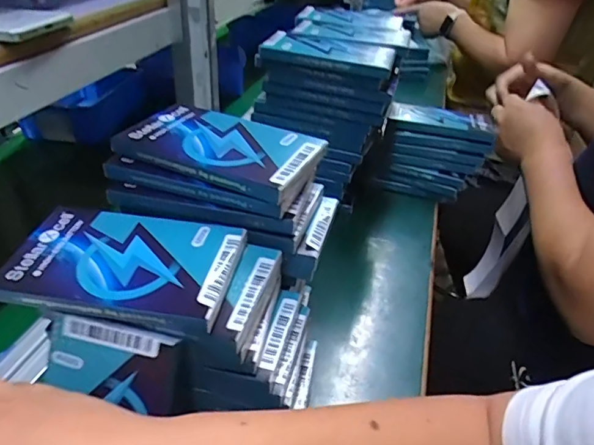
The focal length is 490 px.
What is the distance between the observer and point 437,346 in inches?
29.76

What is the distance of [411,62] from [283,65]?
0.55 meters

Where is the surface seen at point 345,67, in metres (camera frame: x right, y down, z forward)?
(0.048, -0.152, 0.478)

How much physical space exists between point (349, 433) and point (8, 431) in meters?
0.16

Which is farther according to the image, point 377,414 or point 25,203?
point 25,203

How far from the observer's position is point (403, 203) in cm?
67.0

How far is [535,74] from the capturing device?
27.87 inches

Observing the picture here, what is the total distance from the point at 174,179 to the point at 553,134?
0.47 metres

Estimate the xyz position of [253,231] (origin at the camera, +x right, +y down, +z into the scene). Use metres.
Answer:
(-0.029, 0.006, 0.328)

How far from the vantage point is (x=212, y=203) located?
1.072 ft

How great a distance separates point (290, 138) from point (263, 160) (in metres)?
0.04

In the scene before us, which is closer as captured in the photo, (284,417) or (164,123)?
(284,417)

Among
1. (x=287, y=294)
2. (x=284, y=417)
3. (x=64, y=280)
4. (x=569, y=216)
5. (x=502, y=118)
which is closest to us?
(x=284, y=417)

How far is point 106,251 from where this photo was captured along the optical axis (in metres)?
0.30

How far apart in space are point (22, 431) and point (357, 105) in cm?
41.0

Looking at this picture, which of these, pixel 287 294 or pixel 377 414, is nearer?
pixel 377 414

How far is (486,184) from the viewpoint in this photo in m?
1.09

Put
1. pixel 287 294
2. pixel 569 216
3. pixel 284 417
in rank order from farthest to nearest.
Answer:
pixel 569 216, pixel 287 294, pixel 284 417

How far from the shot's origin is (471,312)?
737 mm

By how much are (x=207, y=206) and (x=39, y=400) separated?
0.15 meters

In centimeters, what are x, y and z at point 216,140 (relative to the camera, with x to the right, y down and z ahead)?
(-5.7, -5.8, 34.5)

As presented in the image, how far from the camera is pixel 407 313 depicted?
466mm

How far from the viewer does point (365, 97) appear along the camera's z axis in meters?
0.50
